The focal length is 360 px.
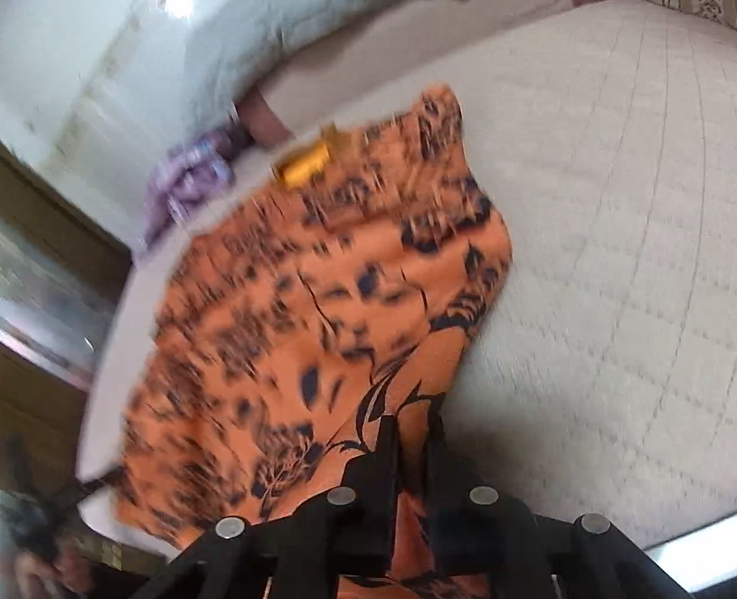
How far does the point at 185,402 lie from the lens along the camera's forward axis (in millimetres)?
305

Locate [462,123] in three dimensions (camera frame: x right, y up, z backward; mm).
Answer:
(89, 179, -323)

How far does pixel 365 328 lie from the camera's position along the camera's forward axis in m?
0.226

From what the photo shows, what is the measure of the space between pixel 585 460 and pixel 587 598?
99mm

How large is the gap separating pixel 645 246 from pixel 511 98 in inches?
9.01

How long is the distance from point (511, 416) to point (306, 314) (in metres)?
0.162

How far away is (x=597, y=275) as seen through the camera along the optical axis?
162 millimetres

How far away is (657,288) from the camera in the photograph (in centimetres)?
13.7

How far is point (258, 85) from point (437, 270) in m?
0.614

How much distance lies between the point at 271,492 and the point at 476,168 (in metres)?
0.284

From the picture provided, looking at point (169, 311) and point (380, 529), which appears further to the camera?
point (169, 311)

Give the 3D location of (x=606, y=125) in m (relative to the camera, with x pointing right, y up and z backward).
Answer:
(0.178, 0.140, -0.211)

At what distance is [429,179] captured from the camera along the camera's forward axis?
10.60 inches

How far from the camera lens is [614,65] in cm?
24.4

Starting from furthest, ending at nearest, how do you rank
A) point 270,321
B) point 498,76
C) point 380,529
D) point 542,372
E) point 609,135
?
point 498,76
point 270,321
point 609,135
point 542,372
point 380,529

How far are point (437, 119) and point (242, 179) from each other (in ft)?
1.609

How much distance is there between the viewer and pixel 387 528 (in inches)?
2.56

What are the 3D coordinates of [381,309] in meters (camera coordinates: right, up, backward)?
(0.008, -0.006, -0.225)

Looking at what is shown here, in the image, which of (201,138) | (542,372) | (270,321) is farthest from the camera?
(201,138)

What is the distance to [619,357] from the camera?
0.443ft

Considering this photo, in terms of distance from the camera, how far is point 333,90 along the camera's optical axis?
1.965ft

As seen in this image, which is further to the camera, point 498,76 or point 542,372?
point 498,76

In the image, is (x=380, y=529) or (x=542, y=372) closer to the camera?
(x=380, y=529)
